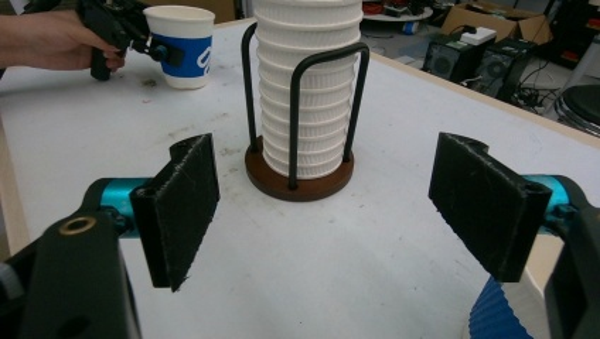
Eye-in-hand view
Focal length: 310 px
Query: What depth does the camera see pixel x=457, y=43 at? Roughly is fine. Tell me briefly.
Result: Estimated at 1476 mm.
Query: Pixel x=511, y=249 — depth? Roughly is fine. Answer in a sentence.
Result: It's about 73 mm away.
Query: How far from the camera would you say pixel x=231, y=286 is? Roughly is fine. Tell me briefly.
Result: 211 mm.
Query: From this vantage point, how far off is pixel x=96, y=54? Roughly is fine. Tell me briefly.
Result: 400 mm or so.
Query: I'm trying to figure out how much farther back pixel x=382, y=28 is than pixel x=488, y=14. Any idea? Roughly is fine. Tell me briefly.
Result: Roughly 611 mm farther from the camera.
Query: Where along the depth axis is pixel x=375, y=130, counting from the camera? Roughly is fine. Tell me briefly.
Result: 362 mm or so.
Query: Find the distance between pixel x=96, y=54 and pixel x=382, y=28. Roughly is fine. Tell me briefly.
Result: approx 2865 mm
